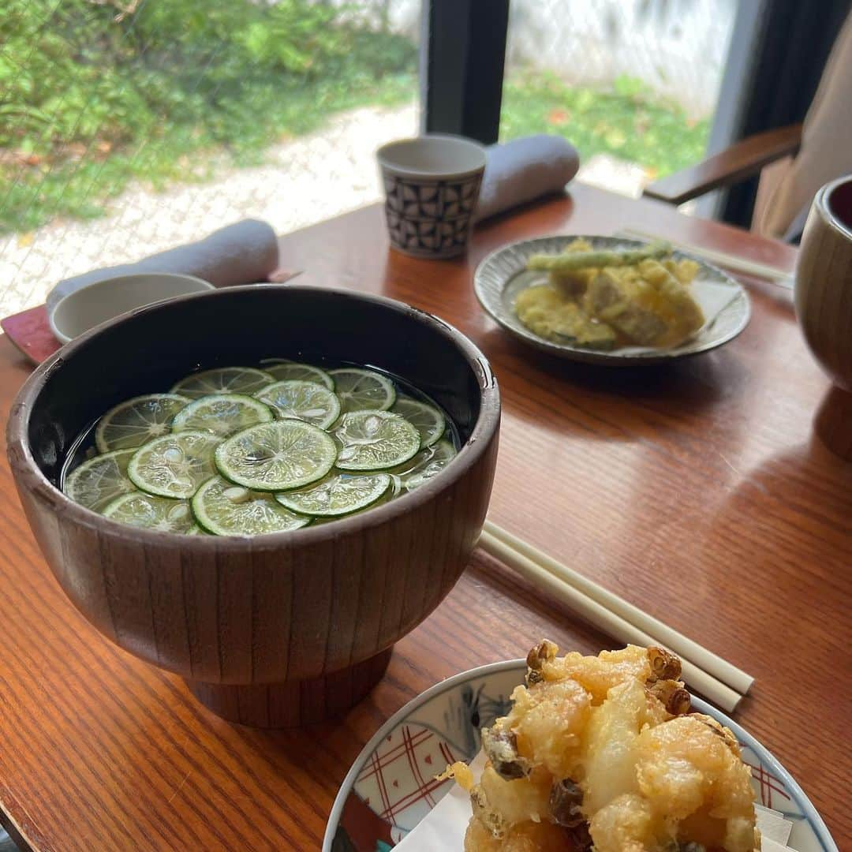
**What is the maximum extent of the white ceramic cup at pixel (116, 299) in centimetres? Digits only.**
8.7

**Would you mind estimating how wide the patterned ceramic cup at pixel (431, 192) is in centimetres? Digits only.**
7.6

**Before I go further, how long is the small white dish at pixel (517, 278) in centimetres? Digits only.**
15.3

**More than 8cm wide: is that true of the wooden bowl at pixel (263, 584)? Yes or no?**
yes

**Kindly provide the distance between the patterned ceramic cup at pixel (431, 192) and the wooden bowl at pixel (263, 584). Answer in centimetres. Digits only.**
40.3

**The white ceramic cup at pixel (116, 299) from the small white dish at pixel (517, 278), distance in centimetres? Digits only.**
22.8

